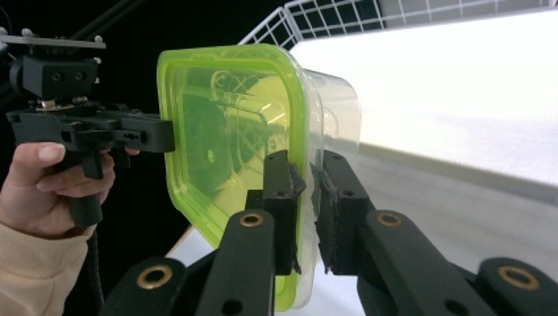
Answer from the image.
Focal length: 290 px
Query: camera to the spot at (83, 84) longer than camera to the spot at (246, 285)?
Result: yes
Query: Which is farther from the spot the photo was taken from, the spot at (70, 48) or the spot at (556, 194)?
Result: spot at (556, 194)
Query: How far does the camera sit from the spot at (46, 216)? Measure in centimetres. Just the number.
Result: 26.5
